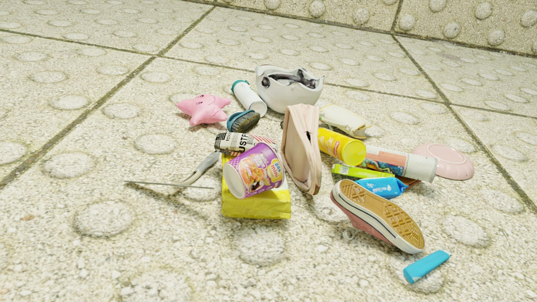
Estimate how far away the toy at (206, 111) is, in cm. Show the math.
Opposite edges: (176, 106), (230, 99)
Actual span parallel to the image plane ≈ 17.6 cm
Apparent span = √((230 - 176)² + (106 - 99)²) = 54 px
Focal length ≈ 380 px
Distance from the camera = focal length · actual span / apparent span = 380 · 17.6 / 54 = 123.9 cm
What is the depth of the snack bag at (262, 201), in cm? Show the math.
Opposite edges: (221, 189), (288, 189)
Actual span parallel to the image plane ≈ 16.5 cm
Apparent span = 288 - 221 = 67 px
Distance from the camera = focal length · actual span / apparent span = 380 · 16.5 / 67 = 93.6 cm
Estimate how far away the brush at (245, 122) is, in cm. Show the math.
Opposite edges: (226, 124), (260, 117)
Actual span parallel to the image plane ≈ 11.0 cm
Apparent span = √((260 - 226)² + (124 - 117)²) = 35 px
Distance from the camera = focal length · actual span / apparent span = 380 · 11.0 / 35 = 119.4 cm
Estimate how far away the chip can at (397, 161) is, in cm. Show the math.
Opposite edges: (365, 156), (435, 171)
Actual span parallel to the image plane ≈ 20.1 cm
Apparent span = √((435 - 365)² + (171 - 156)²) = 72 px
Distance from the camera = focal length · actual span / apparent span = 380 · 20.1 / 72 = 106.1 cm
